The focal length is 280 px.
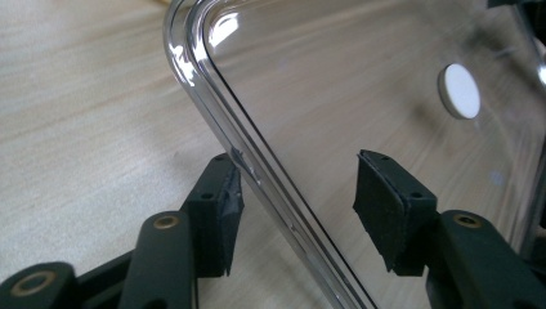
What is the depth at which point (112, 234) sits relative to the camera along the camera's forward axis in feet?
0.298

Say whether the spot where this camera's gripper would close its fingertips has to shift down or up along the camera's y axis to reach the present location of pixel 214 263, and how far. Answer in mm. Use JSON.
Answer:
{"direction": "down", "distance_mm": 21}

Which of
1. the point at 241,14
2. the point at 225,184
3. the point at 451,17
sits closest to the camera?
the point at 225,184

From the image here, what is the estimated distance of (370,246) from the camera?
132mm

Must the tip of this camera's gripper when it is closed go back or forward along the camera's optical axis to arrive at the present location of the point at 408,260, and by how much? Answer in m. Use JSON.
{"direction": "back", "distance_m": 0.045}

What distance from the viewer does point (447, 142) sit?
0.649ft

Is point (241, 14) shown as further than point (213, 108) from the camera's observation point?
Yes

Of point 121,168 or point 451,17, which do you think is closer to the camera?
point 121,168

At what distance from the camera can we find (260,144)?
5.09 inches

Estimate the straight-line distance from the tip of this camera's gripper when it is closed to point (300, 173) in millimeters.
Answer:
19

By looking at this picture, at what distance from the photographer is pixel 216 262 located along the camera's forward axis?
0.072 m

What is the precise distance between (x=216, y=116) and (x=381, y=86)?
4.81 inches

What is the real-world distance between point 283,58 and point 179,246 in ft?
0.420

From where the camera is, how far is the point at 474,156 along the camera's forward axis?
0.207m

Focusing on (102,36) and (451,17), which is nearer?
(102,36)

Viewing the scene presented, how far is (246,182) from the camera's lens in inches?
4.61

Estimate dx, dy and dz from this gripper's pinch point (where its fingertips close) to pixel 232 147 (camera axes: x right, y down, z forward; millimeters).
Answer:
(-27, -11, 7)

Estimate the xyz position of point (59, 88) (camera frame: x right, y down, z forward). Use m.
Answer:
(-0.078, -0.024, 0.102)

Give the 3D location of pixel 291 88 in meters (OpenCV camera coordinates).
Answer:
(0.010, -0.036, 0.152)

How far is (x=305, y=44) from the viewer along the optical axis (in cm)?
17.3

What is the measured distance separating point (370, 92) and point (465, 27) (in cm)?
22.5

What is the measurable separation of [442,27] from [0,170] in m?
0.350

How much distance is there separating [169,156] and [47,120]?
4.2cm

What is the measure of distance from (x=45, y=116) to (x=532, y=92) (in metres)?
0.450

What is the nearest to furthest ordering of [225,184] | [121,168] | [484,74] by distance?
[225,184]
[121,168]
[484,74]

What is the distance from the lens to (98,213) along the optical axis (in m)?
0.092

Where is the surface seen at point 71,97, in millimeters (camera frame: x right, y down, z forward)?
(-74, -21, 102)
